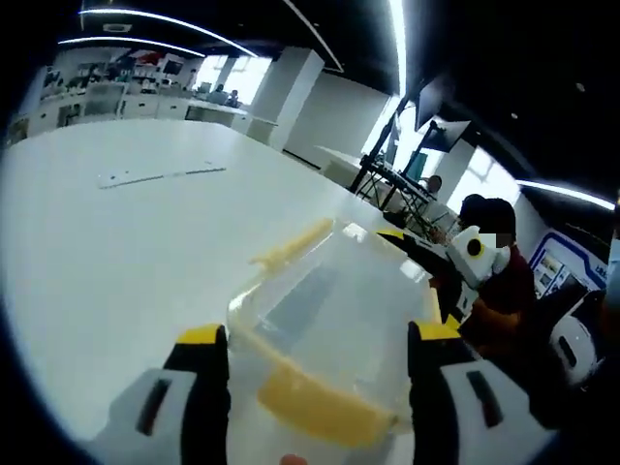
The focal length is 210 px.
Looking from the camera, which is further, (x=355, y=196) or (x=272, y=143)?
(x=272, y=143)

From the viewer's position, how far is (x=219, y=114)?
2473 mm

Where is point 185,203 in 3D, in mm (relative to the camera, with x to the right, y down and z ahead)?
(-192, -41, 259)

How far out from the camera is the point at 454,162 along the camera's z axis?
12.930 feet

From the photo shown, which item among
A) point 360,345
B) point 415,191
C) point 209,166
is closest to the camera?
point 360,345

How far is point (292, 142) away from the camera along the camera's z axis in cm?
503.4

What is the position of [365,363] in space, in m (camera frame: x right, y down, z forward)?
(0.053, 0.135, 0.172)

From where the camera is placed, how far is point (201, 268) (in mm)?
185

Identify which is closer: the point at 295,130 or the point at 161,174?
the point at 161,174

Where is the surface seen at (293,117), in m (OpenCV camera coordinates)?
(-0.489, -2.605, 4.144)

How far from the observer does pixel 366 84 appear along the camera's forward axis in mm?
4003

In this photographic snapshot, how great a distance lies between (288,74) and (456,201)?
4913mm

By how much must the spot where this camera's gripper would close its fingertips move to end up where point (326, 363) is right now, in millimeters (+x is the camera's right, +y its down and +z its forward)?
(14, 71, 34)

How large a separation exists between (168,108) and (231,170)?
2.094 meters

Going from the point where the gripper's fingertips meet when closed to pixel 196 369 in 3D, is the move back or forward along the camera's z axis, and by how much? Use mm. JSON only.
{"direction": "back", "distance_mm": 68}

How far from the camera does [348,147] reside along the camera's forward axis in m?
4.644

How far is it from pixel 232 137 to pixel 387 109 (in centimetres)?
468.7

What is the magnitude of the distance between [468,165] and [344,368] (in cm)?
553.2

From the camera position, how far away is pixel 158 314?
0.396 ft

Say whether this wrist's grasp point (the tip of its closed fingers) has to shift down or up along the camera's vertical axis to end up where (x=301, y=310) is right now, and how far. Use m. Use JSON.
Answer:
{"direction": "down", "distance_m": 0.032}

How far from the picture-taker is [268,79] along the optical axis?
3555 millimetres

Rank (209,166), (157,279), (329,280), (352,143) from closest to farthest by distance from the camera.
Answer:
(157,279) → (329,280) → (209,166) → (352,143)

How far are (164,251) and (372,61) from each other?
4.647 meters

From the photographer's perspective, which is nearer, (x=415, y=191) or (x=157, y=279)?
(x=157, y=279)

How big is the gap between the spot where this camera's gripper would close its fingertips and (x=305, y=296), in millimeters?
101

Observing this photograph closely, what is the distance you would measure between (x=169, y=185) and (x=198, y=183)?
0.060m

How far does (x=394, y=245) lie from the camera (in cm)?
25.7
